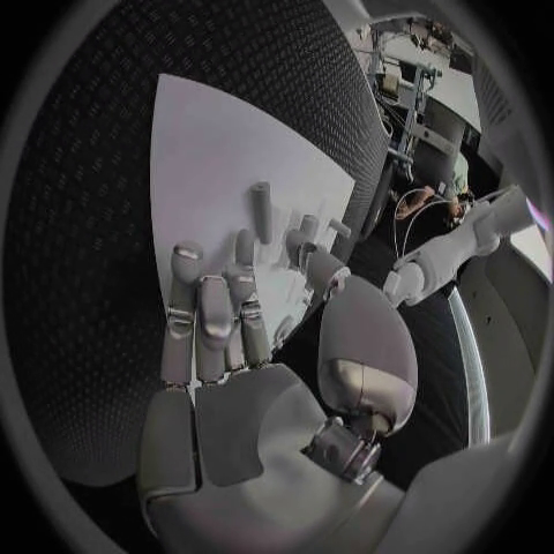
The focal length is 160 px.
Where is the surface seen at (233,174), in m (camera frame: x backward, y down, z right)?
(-0.110, -0.063, -0.031)

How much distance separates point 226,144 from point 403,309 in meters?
1.77

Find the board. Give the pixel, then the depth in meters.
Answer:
(207, 151), 0.086 meters

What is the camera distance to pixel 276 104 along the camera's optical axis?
0.10 m

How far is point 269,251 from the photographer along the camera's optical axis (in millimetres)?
191

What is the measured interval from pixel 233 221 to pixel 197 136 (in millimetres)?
65

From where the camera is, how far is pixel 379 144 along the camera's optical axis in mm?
350

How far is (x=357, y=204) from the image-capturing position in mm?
422

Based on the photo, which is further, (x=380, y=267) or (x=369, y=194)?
(x=380, y=267)

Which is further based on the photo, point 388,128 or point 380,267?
point 380,267

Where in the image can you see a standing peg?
[262, 211]

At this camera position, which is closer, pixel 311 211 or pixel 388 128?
pixel 311 211

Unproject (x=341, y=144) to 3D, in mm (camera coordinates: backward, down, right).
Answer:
(-207, -172, 111)

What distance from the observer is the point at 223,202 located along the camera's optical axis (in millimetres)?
115

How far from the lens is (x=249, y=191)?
0.420 ft

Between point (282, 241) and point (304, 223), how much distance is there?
3.5 cm

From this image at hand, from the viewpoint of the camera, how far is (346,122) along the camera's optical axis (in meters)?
0.19

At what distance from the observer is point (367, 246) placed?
178.9 cm
